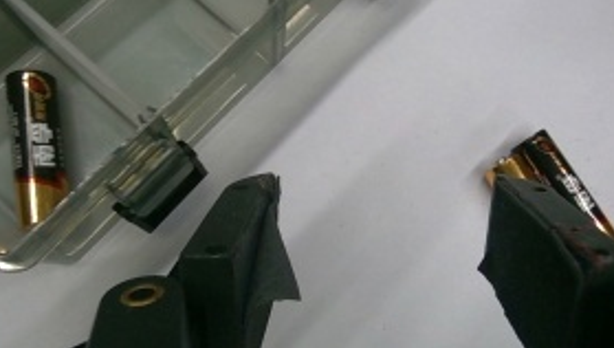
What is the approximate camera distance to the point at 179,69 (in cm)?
17.1

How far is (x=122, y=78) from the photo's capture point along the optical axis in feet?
0.552

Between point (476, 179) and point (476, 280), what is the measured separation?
3.6 centimetres

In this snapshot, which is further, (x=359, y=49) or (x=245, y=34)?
(x=359, y=49)

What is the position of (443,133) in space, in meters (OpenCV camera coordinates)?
(0.051, -0.015, 0.174)

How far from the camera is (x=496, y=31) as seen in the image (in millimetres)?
186

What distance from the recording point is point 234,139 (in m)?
0.167

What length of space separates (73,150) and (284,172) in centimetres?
6.9

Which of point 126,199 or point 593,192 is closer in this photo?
point 126,199

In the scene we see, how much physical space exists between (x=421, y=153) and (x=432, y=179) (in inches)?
0.41

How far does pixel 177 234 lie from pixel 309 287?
0.152 feet

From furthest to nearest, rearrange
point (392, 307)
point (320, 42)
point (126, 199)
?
point (320, 42), point (392, 307), point (126, 199)

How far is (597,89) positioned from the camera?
184mm

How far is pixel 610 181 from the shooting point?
6.90 inches

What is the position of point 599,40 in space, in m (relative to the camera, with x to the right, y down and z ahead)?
(0.120, -0.055, 0.189)

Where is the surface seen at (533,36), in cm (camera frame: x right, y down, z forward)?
(9.1, -5.5, 18.7)

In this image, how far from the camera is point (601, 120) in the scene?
0.181 m

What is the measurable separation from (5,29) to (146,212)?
0.074m

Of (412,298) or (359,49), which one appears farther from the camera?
(359,49)

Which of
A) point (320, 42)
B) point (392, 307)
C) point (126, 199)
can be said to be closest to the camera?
point (126, 199)

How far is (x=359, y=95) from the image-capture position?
17.5 cm

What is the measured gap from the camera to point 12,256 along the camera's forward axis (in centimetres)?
11.5

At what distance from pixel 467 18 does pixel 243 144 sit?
0.332 feet
